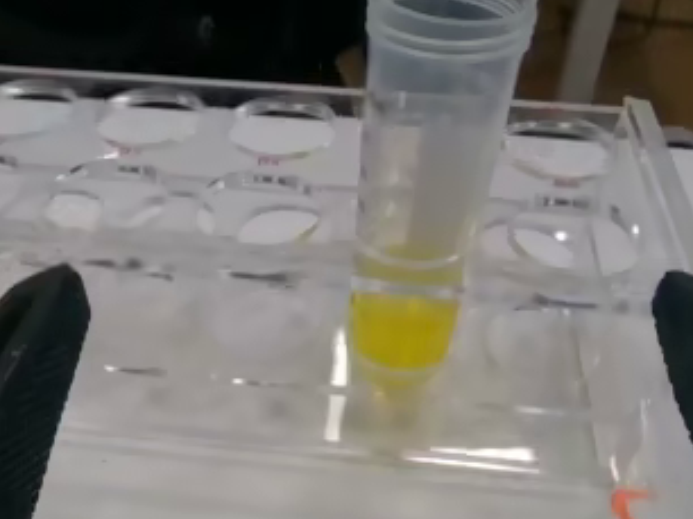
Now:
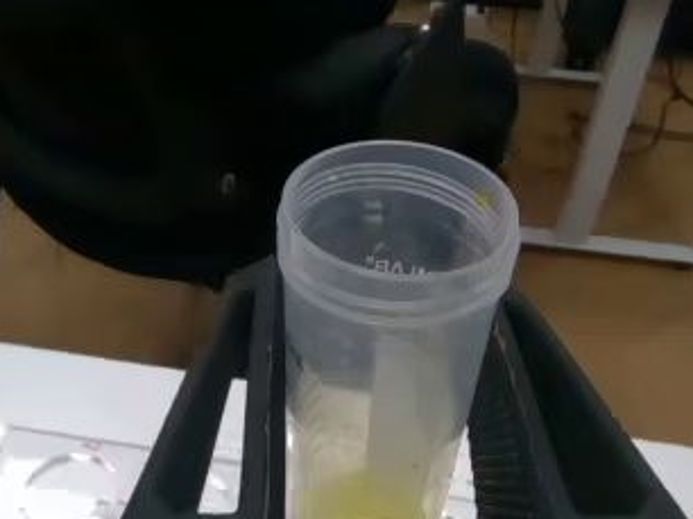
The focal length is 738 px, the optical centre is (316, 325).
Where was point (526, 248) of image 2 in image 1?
hidden
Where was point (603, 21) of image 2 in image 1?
out of view
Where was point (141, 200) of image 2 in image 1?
[114, 55]
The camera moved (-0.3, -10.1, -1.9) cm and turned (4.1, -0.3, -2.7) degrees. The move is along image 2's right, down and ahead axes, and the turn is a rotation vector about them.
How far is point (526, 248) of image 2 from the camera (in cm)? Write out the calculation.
Match in image 1: hidden, so can't triangulate
Depth by eye: about 164.8 cm
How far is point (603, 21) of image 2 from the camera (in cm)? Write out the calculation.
Match in image 1: out of view, so can't triangulate
Depth by eye: about 234.0 cm
